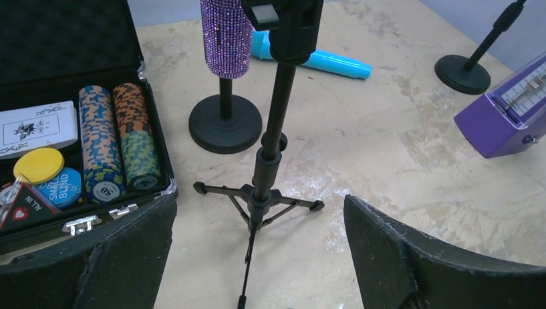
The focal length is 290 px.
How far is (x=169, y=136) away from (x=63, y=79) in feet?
0.542

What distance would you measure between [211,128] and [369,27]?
47.4 cm

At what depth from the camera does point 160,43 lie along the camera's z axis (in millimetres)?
536

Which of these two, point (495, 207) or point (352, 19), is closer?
point (495, 207)

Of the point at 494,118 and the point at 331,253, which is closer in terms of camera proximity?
the point at 331,253

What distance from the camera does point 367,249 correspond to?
0.370 feet

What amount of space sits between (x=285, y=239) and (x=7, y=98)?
0.412 meters

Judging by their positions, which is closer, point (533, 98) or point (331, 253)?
point (331, 253)

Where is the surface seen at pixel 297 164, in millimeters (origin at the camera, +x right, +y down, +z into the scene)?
(36, 15, 415)

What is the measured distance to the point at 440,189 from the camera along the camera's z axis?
42.0 cm

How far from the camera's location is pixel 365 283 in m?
0.115

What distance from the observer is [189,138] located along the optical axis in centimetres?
41.9

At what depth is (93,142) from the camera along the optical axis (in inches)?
13.40

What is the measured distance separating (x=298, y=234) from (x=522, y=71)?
41.1 centimetres

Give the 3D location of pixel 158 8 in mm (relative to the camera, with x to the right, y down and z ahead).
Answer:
(-231, -294, 575)

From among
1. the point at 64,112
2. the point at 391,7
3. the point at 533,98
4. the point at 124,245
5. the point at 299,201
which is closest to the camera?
the point at 124,245

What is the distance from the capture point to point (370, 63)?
0.579 metres

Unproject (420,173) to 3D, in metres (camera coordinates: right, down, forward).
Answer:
(0.225, 0.029, 0.433)

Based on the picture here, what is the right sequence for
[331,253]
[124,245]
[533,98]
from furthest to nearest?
[533,98] > [331,253] > [124,245]

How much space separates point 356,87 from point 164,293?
1.457 ft

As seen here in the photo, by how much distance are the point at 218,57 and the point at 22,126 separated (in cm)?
31.1

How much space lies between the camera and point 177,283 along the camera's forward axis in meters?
0.308

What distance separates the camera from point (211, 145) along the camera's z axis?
403 mm
